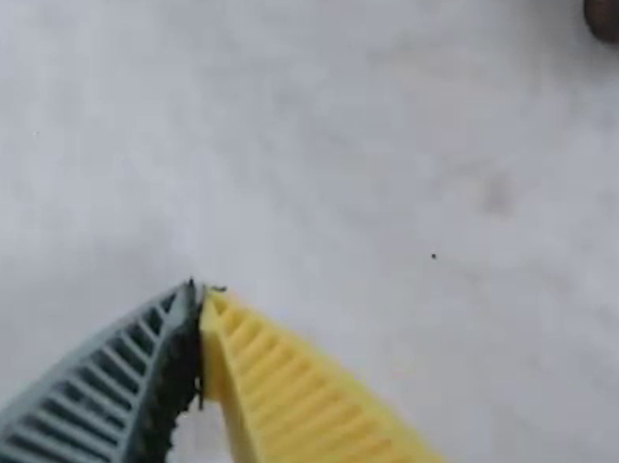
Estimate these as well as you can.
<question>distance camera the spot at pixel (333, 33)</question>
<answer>161 millimeters</answer>
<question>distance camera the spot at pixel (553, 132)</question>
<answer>159 millimeters</answer>
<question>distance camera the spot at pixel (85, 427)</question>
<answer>94 millimeters</answer>
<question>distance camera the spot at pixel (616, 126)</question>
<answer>160 millimeters</answer>
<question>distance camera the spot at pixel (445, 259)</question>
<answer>153 millimeters</answer>
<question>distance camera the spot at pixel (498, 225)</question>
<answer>155 millimeters</answer>
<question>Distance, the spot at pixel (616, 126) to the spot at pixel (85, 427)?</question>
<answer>127 millimeters</answer>
